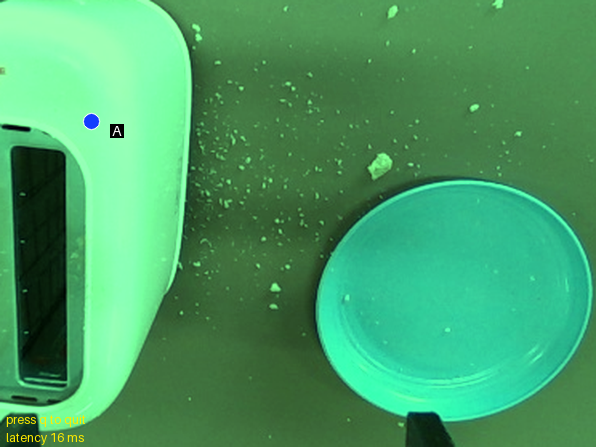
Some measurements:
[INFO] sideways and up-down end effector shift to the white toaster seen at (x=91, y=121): Left by 0.065 m, up by 0.083 m
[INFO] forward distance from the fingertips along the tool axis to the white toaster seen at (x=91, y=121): 0.113 m
